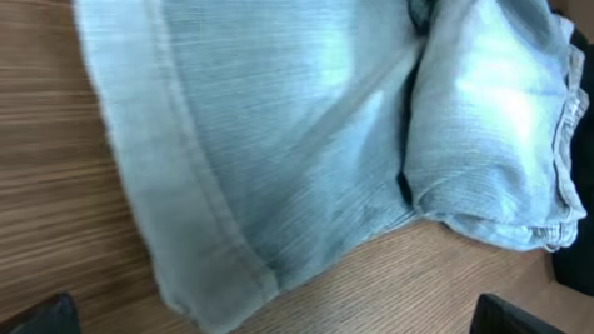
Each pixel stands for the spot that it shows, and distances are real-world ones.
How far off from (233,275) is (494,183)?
0.559 feet

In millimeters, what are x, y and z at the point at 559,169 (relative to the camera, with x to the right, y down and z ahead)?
(230, 2, 364)

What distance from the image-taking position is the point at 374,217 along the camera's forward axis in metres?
0.232

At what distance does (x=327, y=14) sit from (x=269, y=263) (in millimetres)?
150

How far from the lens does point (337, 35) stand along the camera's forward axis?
0.798ft

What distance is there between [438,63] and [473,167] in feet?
0.213

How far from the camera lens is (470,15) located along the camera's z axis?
247mm

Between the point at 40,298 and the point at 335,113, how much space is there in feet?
0.536

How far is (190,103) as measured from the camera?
0.557 ft

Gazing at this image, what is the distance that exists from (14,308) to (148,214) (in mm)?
50

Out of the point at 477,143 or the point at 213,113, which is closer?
the point at 213,113

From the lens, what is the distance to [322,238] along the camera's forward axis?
0.197 m

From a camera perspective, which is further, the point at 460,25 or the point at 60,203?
the point at 460,25

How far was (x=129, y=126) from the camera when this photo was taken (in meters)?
0.146

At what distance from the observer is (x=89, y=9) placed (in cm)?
13.8

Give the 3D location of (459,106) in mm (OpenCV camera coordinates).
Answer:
(92, -34, 234)

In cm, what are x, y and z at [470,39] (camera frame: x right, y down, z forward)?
(10.2, -7.5, 24.3)

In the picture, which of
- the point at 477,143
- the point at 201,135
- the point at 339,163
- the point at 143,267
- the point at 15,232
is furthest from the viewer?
the point at 477,143

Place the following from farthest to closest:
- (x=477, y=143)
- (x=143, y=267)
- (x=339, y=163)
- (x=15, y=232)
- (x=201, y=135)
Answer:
(x=477, y=143) → (x=339, y=163) → (x=201, y=135) → (x=143, y=267) → (x=15, y=232)

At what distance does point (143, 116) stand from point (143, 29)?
0.034 metres

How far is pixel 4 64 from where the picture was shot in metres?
0.126

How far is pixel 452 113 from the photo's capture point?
234 millimetres

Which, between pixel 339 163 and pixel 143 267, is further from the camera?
pixel 339 163
